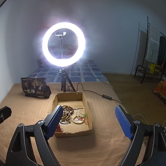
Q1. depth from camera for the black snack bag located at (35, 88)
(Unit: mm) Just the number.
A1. 477

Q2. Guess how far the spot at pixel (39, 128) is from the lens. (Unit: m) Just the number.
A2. 0.063

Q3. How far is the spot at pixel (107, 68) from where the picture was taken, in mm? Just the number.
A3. 1821

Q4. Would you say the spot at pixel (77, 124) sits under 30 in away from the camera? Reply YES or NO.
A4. YES

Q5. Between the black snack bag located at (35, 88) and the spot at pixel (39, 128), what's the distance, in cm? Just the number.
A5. 50.0

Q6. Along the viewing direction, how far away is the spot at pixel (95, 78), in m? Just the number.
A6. 0.837

